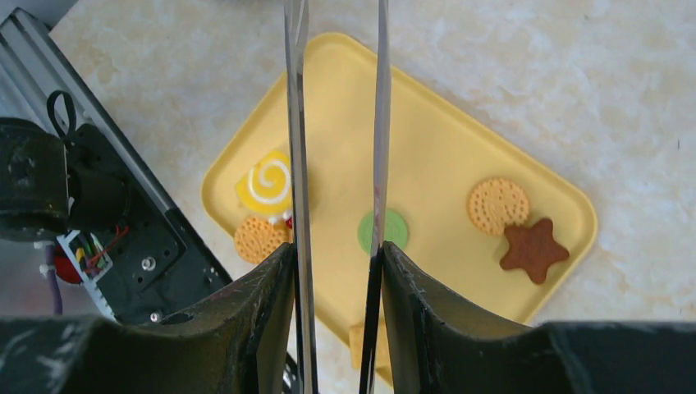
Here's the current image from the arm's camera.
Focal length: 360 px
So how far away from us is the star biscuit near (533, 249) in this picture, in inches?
Depth: 10.8 inches.
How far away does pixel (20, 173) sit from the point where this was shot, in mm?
Depth: 254 millimeters.
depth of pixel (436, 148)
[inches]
Around 12.4 inches.
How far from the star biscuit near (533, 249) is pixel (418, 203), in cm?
It's about 9.7 centimeters.
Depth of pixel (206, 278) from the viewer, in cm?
Estimated at 35.2 centimeters.
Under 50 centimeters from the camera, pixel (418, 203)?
Yes
